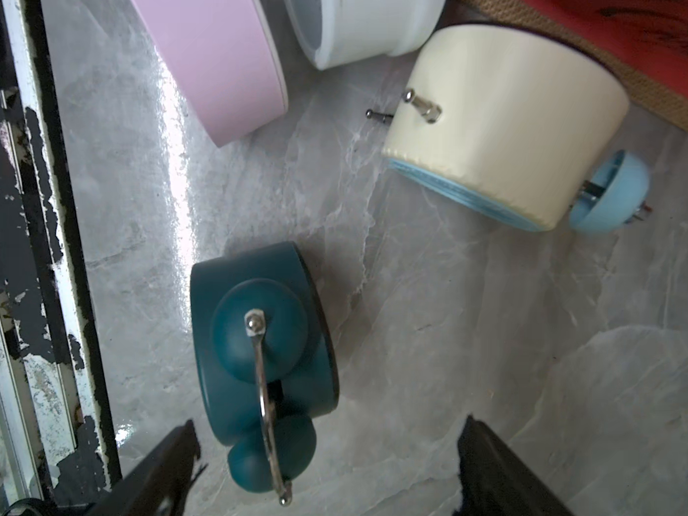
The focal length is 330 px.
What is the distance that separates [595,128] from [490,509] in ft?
0.39

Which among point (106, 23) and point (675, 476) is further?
point (675, 476)

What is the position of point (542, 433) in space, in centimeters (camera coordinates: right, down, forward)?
(14.3, 11.9, 25.3)

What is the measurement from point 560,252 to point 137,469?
0.790ft

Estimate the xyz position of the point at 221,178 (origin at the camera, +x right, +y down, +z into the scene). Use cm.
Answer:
(-7.2, -4.3, 18.8)

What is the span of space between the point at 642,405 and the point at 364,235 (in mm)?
236

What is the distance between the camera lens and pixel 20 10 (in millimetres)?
158

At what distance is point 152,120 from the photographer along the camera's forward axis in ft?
0.58

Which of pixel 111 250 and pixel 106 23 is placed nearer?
pixel 106 23

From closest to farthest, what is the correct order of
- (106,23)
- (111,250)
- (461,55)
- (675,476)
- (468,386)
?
(461,55) → (106,23) → (111,250) → (468,386) → (675,476)

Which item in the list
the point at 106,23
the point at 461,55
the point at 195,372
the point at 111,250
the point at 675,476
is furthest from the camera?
the point at 675,476

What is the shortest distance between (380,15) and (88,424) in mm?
278

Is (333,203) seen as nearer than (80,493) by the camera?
Yes

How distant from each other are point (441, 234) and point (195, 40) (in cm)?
16.0

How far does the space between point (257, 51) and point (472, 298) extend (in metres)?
0.18

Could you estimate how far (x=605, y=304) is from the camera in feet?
0.77

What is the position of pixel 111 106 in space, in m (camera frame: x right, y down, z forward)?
(-0.128, -0.078, 0.173)

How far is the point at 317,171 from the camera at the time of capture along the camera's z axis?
19.3 cm

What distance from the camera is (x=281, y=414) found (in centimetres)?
13.5

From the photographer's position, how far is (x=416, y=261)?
0.698ft

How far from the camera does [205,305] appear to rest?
134 mm

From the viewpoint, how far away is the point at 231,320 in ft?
0.38

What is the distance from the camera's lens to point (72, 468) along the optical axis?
218 millimetres
